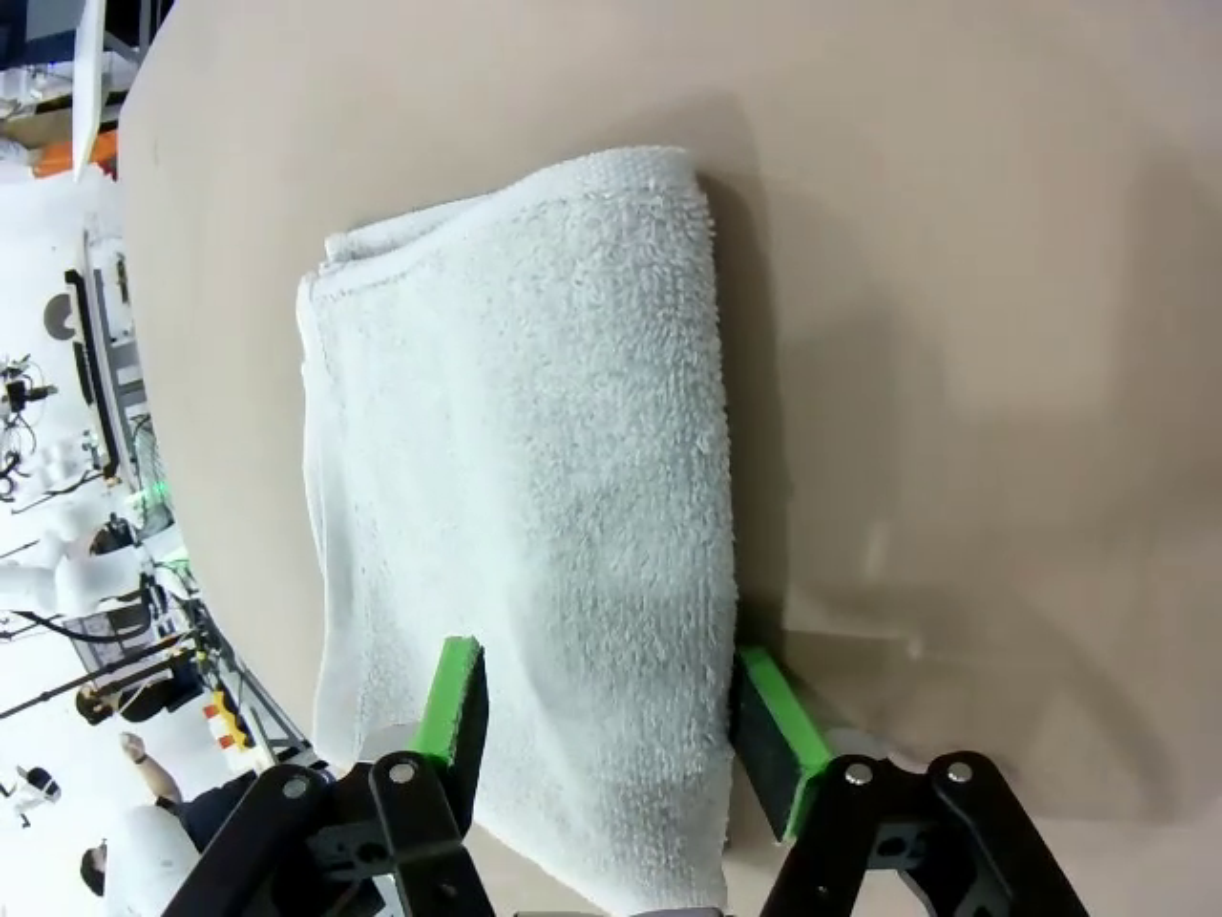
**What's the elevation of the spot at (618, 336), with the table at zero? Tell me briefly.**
Relative to the table, the height of the spot at (618, 336) is 0.02 metres.

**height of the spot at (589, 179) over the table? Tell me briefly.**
The spot at (589, 179) is 0.02 metres above the table.

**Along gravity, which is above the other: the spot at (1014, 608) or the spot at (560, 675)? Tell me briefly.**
Of the spot at (1014, 608) and the spot at (560, 675), the spot at (560, 675) is higher.

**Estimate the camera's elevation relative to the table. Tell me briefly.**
The camera is 0.11 metres above the table.

